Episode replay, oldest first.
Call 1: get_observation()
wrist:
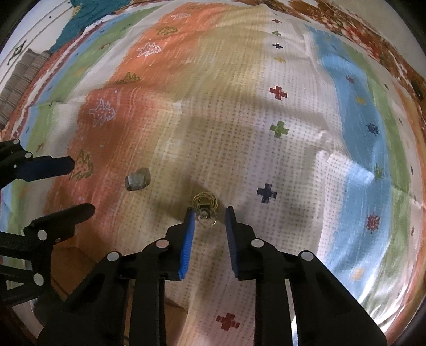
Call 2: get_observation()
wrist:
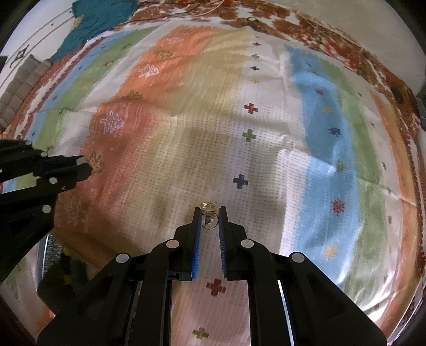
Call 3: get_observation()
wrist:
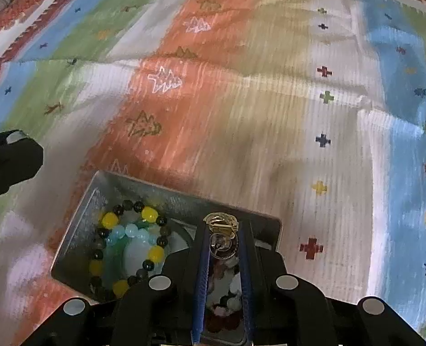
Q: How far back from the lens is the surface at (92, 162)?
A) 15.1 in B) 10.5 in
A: B
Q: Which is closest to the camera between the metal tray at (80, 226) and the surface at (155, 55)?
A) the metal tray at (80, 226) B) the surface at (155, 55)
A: A
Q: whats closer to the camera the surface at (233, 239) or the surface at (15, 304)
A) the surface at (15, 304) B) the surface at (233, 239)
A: B
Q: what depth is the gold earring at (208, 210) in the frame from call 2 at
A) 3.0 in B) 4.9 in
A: B
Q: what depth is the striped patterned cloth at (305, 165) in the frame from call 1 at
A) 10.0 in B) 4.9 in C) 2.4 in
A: B
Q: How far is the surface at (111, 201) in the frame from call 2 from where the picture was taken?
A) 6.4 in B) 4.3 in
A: A
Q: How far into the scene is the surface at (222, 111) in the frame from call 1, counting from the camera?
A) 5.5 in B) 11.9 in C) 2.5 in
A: A
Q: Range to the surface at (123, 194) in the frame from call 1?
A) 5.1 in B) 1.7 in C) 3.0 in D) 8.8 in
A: A
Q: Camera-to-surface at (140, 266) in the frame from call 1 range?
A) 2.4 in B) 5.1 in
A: A
